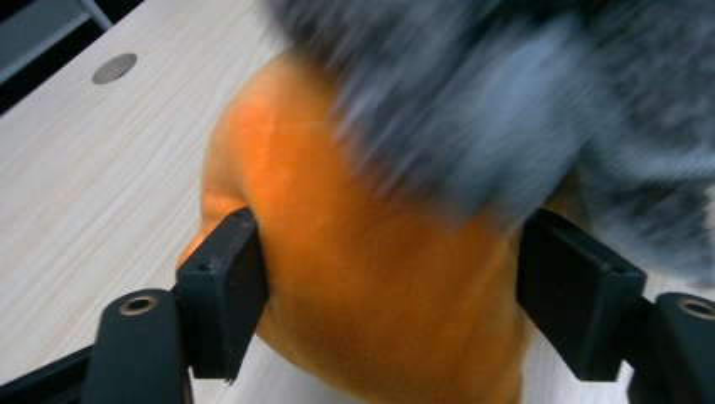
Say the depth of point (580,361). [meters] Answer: approx. 0.074 m
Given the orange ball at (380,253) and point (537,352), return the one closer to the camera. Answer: the orange ball at (380,253)
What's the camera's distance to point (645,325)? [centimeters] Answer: approx. 6.8 cm
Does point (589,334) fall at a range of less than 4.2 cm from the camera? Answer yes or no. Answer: no
